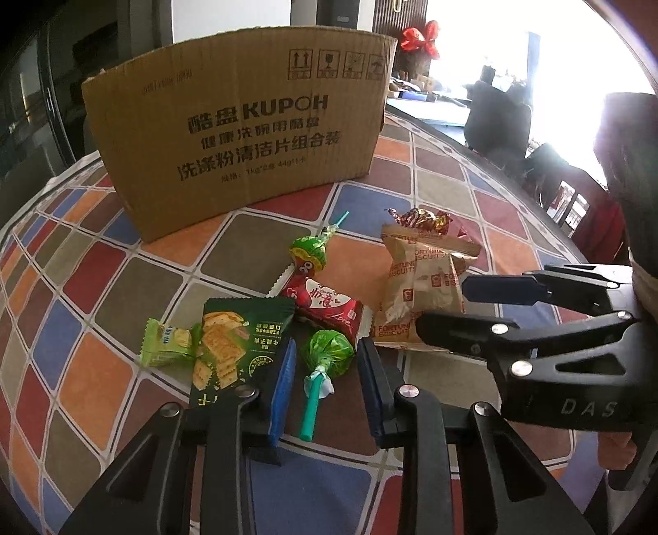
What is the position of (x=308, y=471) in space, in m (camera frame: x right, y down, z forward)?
(-0.009, 0.096, 0.100)

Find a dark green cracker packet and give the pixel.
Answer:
(239, 342)

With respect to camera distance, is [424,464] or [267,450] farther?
[267,450]

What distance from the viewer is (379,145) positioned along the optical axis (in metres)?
0.302

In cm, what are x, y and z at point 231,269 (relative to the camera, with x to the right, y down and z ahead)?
(-6.7, -0.7, 16.9)

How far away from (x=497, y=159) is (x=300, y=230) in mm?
1388

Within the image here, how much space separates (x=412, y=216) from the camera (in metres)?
0.188

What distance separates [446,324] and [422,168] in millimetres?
240

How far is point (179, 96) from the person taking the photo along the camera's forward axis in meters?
0.104

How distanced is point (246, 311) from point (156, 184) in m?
0.118

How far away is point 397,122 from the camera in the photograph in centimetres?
37.2

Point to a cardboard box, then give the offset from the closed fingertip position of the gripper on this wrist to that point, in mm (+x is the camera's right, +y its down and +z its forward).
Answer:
[243,136], offset (-58, -137, 21)

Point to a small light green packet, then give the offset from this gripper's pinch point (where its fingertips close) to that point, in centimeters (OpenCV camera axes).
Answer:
(165,342), offset (-9.1, 0.1, -1.0)

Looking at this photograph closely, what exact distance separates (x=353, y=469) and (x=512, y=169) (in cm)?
70.4

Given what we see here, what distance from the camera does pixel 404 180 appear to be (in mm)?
252

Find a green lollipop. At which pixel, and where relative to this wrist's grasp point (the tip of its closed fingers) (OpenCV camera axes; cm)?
[327,354], offset (0.1, 0.0, -1.5)

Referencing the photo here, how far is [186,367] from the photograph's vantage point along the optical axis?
126 millimetres

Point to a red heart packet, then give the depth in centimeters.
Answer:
(325,305), 13.5 centimeters

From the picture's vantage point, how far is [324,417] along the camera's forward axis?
4.64 inches

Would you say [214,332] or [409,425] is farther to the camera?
[214,332]

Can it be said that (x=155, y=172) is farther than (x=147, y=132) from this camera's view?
Yes

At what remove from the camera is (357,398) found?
4.91 inches
